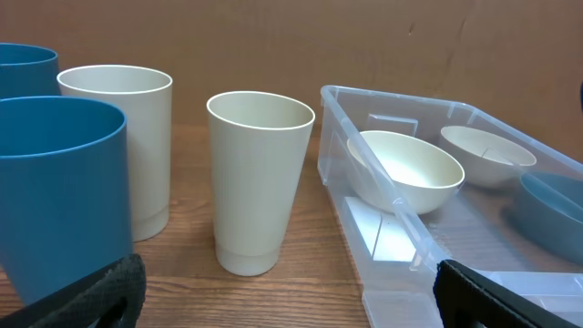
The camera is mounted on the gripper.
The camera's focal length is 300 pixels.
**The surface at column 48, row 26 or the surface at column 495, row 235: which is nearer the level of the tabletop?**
the surface at column 495, row 235

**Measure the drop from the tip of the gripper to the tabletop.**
17.3 cm

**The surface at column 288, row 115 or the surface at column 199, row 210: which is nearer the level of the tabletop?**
the surface at column 199, row 210

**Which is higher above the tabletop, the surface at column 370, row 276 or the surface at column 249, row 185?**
the surface at column 249, row 185

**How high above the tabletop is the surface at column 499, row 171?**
7.4 cm

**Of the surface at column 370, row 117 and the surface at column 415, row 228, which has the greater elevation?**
the surface at column 415, row 228

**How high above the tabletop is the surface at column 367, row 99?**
12.8 cm

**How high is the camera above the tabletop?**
24.8 cm

